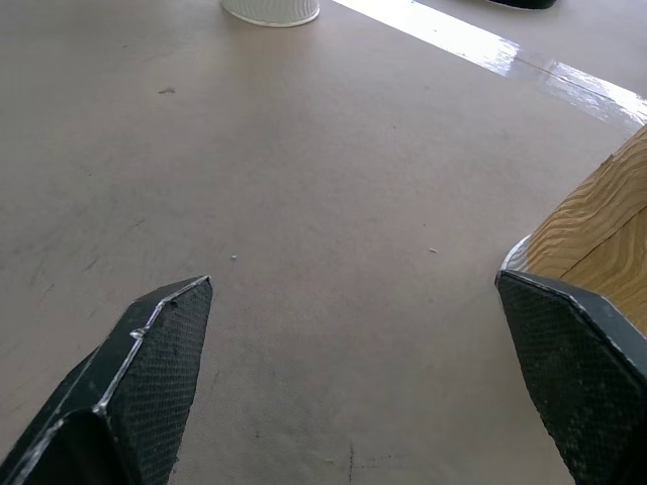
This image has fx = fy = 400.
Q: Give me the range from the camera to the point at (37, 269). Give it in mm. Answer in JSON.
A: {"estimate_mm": 142}
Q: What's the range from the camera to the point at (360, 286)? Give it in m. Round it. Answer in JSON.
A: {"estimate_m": 0.15}
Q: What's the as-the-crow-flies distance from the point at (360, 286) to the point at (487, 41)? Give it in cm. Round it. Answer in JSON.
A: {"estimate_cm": 25}
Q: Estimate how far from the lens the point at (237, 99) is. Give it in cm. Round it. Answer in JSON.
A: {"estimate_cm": 22}
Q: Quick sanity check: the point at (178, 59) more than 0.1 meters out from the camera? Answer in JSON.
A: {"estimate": true}
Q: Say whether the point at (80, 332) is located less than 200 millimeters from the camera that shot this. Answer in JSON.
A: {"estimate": true}
